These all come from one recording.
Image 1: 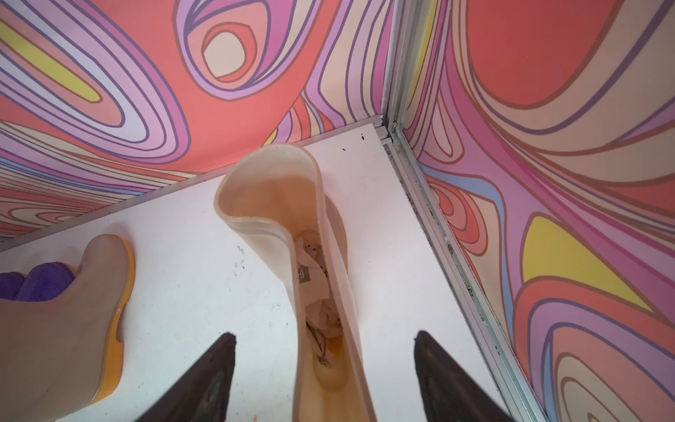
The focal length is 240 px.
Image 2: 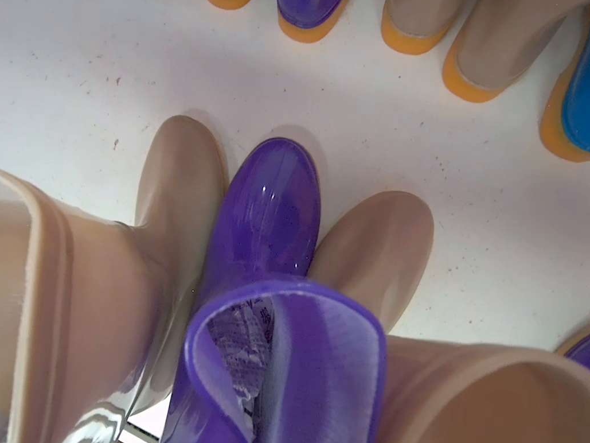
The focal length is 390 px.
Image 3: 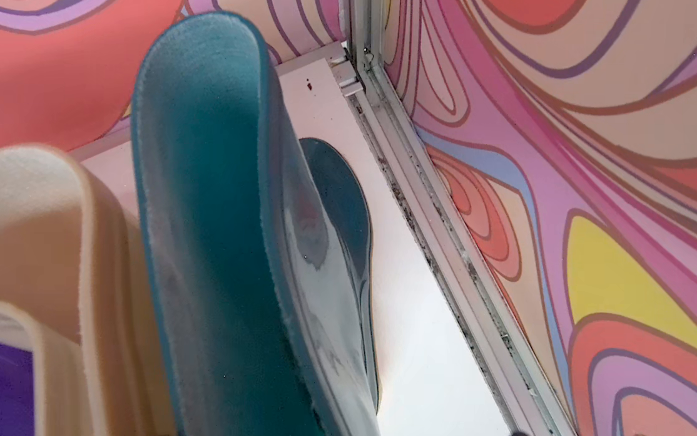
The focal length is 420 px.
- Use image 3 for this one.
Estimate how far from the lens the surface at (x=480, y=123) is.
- The depth at the surface at (x=480, y=123) is 12.7 in.
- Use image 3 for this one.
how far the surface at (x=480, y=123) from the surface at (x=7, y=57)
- The real-world distance between the surface at (x=480, y=123) and the surface at (x=7, y=57) is approximately 15.8 in.
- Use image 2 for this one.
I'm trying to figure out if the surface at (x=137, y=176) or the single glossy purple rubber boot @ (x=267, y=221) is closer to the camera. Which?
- Between the surface at (x=137, y=176) and the single glossy purple rubber boot @ (x=267, y=221), the lens is nearest to the single glossy purple rubber boot @ (x=267, y=221).
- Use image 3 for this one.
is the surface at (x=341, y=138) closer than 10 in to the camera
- no
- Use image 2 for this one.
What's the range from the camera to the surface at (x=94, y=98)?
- Along the camera's viewing axis, the surface at (x=94, y=98) is 15.4 in out.
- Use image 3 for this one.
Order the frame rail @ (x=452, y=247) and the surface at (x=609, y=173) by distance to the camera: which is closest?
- Of the frame rail @ (x=452, y=247) and the surface at (x=609, y=173), nearest the camera position is the surface at (x=609, y=173).
